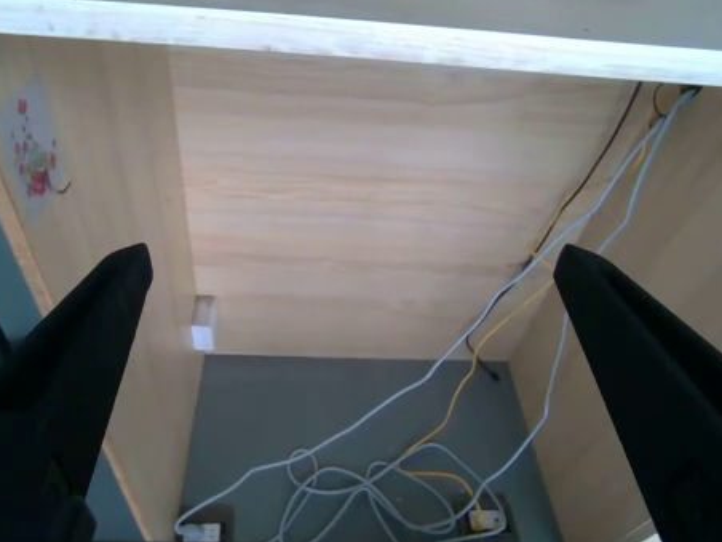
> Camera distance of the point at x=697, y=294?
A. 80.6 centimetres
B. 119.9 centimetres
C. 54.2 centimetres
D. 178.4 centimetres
A. 80.6 centimetres
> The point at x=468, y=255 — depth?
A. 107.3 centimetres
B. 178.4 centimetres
A. 107.3 centimetres
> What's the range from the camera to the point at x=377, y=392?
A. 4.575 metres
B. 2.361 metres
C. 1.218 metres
C. 1.218 metres
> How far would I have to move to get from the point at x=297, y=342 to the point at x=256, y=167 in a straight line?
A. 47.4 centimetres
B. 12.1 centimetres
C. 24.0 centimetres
A. 47.4 centimetres
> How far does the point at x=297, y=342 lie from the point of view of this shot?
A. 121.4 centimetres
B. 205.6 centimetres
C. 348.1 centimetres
A. 121.4 centimetres
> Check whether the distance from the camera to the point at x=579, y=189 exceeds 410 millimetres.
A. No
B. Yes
B. Yes
